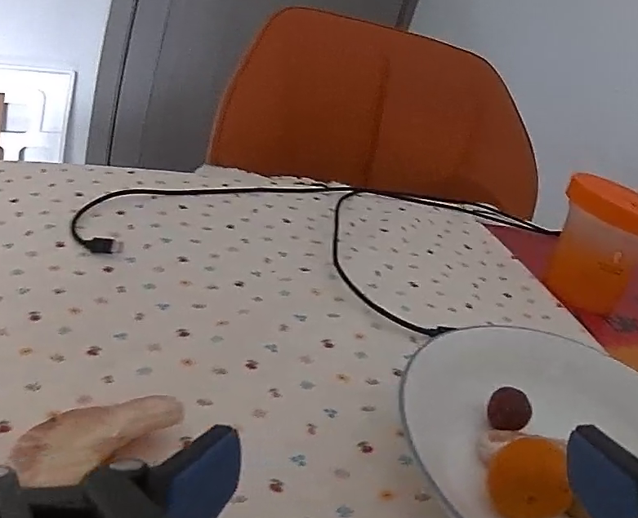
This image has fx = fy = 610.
In terms of distance from the camera, does pixel (100, 15) exceed pixel (546, 105)? Write 1 for yes and 0 for no.
1
How far is pixel (573, 86) from pixel (546, 105)?
Looks like 81 millimetres.
Is the distance from the camera to pixel (445, 188) smaller than the distance from the camera to pixel (559, 404)? Write 1 for yes and 0 for no.
0
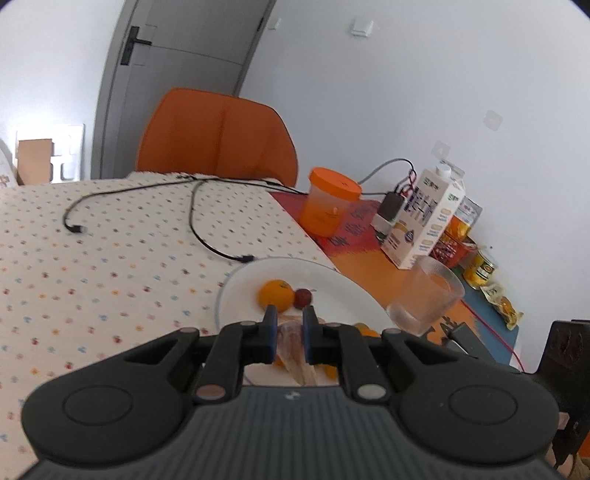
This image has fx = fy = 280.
In terms of distance from the camera, does pixel (173, 260) exceed pixel (93, 134)? Write 1 for yes and 0 for no.
0
How far is pixel (123, 253) from pixel (129, 199)?
Looks like 139 millimetres.
Is the distance from the camera to pixel (129, 199) smaller than the distance from the camera to pixel (198, 453)? Write 1 for yes and 0 for no.
0
